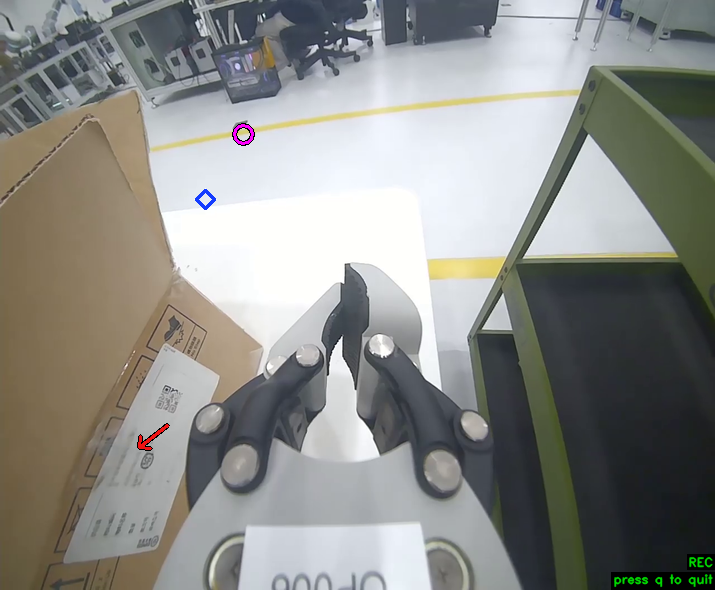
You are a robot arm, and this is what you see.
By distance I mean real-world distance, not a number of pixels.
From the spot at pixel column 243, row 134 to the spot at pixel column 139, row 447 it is 242.3 cm.
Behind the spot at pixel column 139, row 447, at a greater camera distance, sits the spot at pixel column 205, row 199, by 150.7 cm.
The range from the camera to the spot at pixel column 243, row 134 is 208.4 cm.
